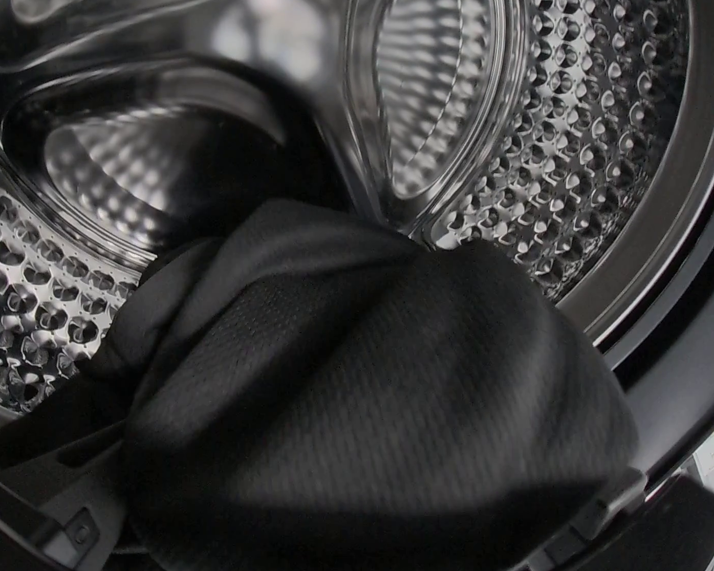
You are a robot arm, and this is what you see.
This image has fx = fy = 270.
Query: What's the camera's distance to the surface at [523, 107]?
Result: ~24.1 cm
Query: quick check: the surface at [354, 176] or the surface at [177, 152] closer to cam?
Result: The surface at [177, 152]
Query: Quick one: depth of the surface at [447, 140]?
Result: ~27.8 cm
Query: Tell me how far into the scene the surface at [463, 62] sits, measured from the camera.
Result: ~22.2 cm
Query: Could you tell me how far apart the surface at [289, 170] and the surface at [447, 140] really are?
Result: ~18.9 cm
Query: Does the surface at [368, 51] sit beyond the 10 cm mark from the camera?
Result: Yes
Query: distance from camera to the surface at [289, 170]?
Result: ~20.9 cm
